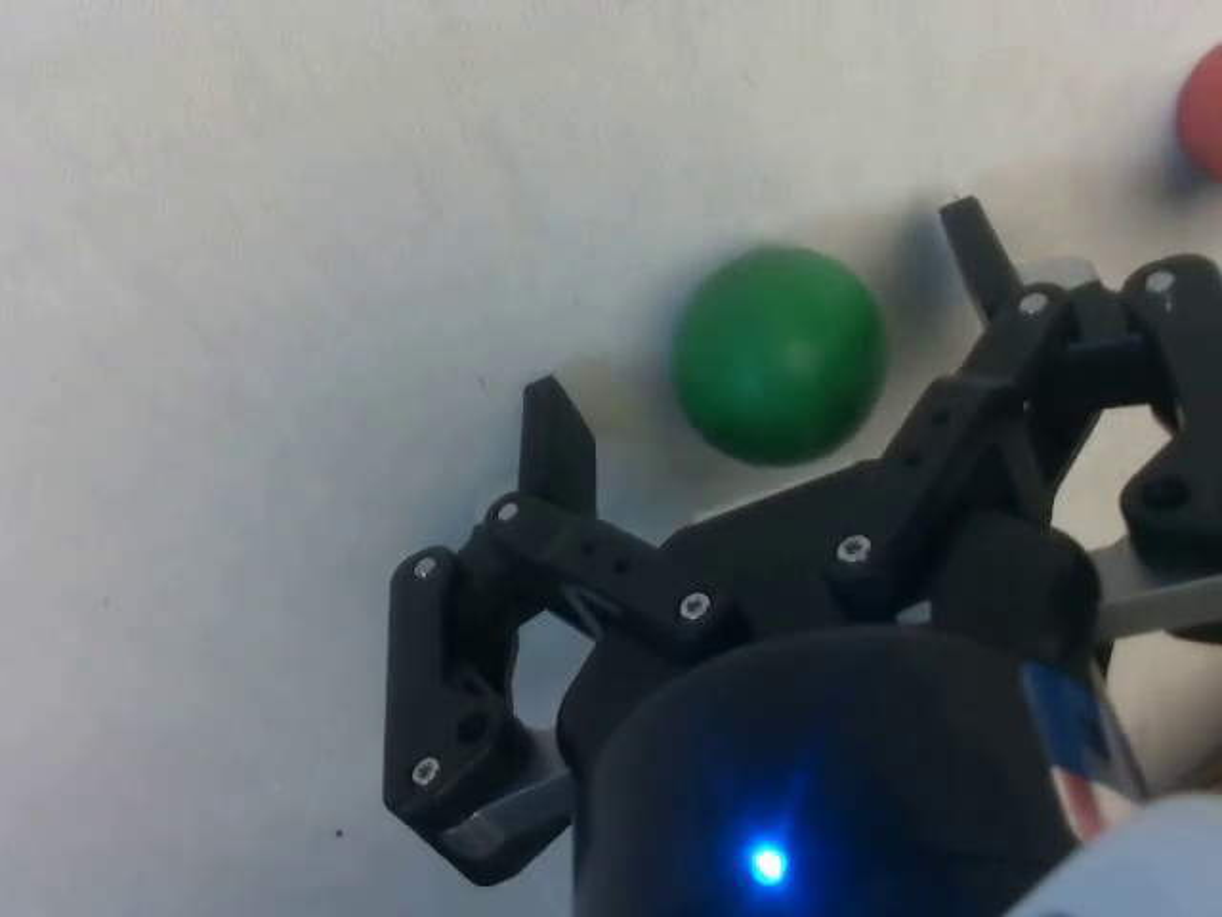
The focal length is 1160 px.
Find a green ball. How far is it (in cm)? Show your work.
Pixel: (781, 352)
Endpoints: (779, 247), (779, 465)
Apparent size = 465 - 247 = 218 px
Real size: about 4.2 cm
Depth = focal length * real size / apparent size = 1160 * 4.2 / 218 = 22.3 cm
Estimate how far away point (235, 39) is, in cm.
22.1
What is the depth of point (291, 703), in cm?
31.3
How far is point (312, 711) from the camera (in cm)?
31.4
